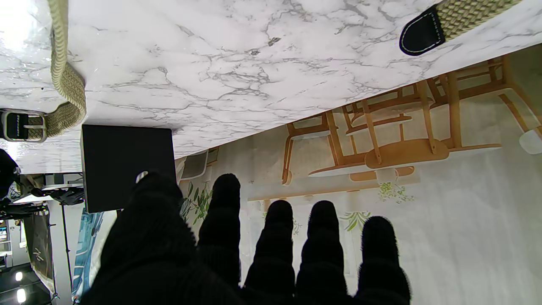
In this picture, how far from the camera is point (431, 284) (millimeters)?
Somewhere near 501 millimeters.
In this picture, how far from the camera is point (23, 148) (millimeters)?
Somewhere near 459 millimeters.
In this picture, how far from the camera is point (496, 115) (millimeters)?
Somewhere near 489 millimeters.
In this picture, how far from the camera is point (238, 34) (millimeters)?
Somewhere near 207 millimeters.
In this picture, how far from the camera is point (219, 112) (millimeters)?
Somewhere near 407 millimeters.
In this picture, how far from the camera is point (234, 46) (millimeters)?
Somewhere near 224 millimeters.
